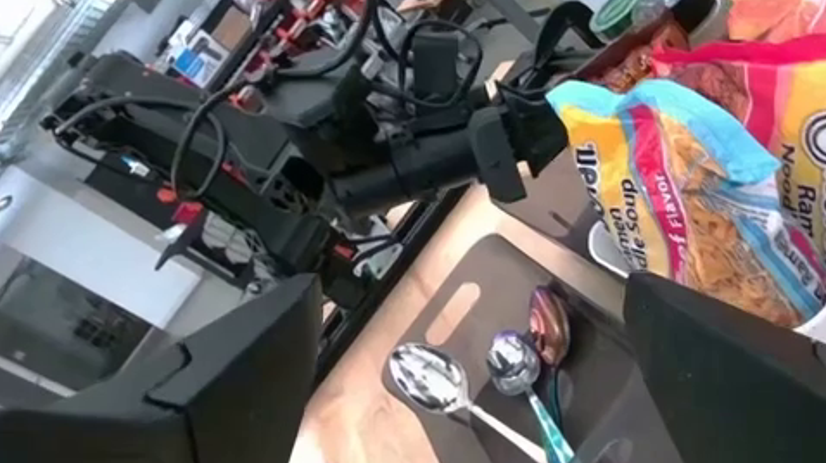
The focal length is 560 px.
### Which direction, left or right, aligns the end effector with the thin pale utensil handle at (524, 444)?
Going by the photo, right.

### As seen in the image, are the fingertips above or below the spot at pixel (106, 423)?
In the image, the fingertips are above the spot at pixel (106, 423).

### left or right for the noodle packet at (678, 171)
Easy: right.

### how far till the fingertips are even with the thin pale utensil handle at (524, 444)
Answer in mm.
Close to 170 millimeters.

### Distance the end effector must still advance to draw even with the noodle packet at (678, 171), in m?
Approx. 0.094 meters.

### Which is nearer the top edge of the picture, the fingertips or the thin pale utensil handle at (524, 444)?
The fingertips are nearer the top of the picture than the thin pale utensil handle at (524, 444).

